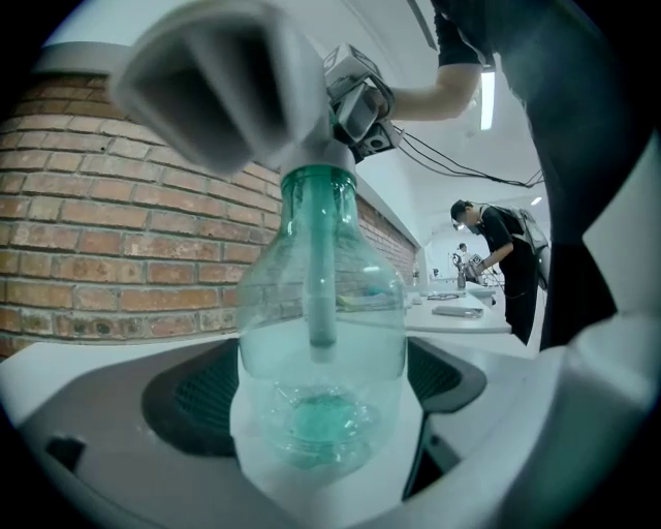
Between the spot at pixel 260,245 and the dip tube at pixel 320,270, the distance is 40.5 centimetres.
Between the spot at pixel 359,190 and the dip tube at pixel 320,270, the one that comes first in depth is the dip tube at pixel 320,270.
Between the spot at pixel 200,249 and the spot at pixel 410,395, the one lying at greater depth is the spot at pixel 200,249.
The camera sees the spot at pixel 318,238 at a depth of 8.5 centimetres.
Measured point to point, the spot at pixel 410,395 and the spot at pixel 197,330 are 42.4 centimetres apart.
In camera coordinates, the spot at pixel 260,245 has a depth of 44.5 centimetres.
